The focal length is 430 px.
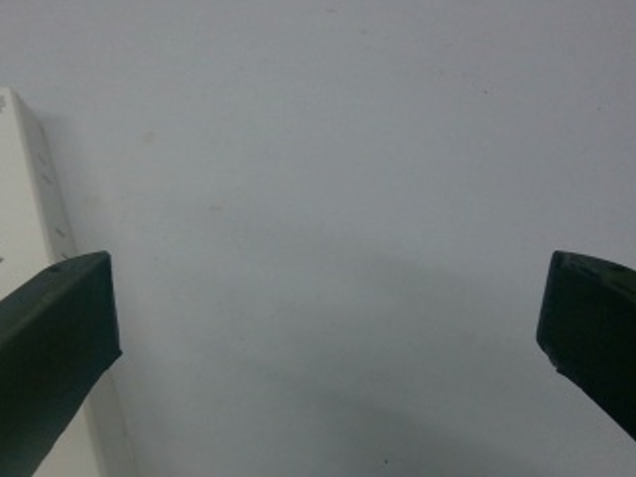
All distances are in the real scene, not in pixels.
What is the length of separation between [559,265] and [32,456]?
0.322 feet

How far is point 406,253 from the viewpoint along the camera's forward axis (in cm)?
18.2

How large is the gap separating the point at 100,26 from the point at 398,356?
0.263 meters

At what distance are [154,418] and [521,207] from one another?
0.171 m

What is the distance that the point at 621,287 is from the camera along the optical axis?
0.077 metres

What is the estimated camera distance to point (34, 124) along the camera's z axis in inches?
8.03

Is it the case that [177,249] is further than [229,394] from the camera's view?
Yes

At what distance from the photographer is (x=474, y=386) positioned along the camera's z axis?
15.5 centimetres

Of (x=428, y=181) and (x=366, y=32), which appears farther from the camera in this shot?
(x=366, y=32)

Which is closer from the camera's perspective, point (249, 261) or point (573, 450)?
point (573, 450)

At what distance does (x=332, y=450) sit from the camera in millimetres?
144

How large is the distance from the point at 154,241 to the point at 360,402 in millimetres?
107

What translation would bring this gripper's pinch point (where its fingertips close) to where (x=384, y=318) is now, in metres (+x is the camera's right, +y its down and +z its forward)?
(0.025, 0.024, 0.054)

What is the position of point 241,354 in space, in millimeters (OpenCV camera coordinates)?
(-29, 43, 159)

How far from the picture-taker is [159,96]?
0.229m

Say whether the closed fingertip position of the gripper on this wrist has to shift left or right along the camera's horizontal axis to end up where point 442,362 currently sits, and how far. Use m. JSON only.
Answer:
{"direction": "right", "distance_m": 0.044}

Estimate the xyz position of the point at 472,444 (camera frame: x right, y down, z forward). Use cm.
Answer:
(5.0, 6.8, 14.6)

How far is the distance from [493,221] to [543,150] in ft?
0.167

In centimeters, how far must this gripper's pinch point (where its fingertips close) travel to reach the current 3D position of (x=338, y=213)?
8.1

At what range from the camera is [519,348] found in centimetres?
16.2

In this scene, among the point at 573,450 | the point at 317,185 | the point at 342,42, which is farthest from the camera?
the point at 342,42

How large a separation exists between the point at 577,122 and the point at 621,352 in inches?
7.07

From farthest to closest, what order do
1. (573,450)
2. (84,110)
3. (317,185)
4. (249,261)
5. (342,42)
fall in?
1. (342,42)
2. (84,110)
3. (317,185)
4. (249,261)
5. (573,450)

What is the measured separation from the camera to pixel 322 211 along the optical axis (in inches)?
7.55

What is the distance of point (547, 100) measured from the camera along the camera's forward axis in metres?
0.228

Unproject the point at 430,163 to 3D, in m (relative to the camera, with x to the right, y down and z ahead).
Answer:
(0.052, -0.035, 0.206)

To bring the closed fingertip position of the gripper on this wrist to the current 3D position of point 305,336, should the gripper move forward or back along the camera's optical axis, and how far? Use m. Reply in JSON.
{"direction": "forward", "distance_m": 0.050}
